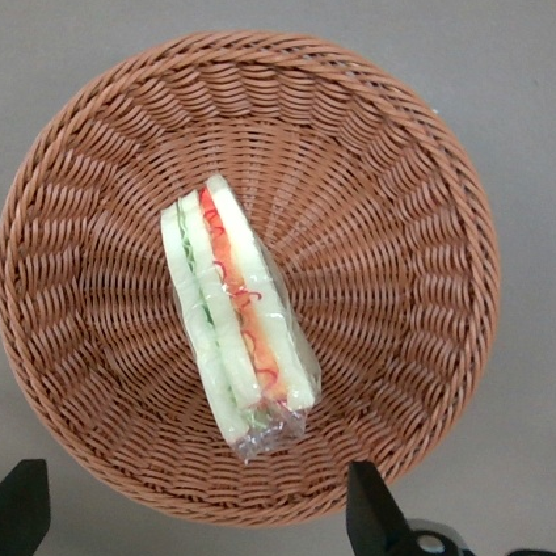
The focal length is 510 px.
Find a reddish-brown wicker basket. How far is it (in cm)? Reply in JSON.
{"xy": [80, 248], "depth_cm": 33.5}
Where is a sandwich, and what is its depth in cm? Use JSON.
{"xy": [238, 319], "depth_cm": 24.5}
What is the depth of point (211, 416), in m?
0.352
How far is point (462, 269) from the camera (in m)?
0.287
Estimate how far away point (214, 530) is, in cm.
39.1
